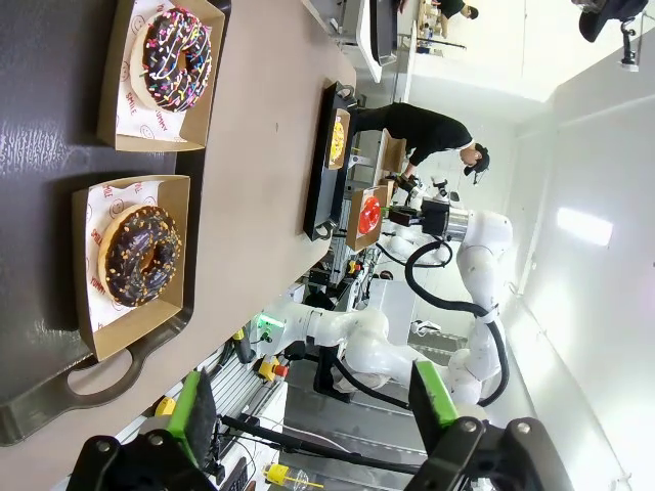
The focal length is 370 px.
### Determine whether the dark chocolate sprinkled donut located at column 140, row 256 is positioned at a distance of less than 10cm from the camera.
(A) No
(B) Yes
(A)

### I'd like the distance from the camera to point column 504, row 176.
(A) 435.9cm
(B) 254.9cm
(A)

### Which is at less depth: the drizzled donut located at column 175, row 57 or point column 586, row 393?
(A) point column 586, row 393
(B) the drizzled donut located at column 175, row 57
(B)

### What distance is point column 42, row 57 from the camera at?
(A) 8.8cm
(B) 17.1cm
(B)

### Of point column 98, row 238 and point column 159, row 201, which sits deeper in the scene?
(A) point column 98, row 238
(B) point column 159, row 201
(B)

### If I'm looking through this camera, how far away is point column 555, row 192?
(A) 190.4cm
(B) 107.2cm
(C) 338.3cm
(C)

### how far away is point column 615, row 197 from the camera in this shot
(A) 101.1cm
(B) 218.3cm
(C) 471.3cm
(B)

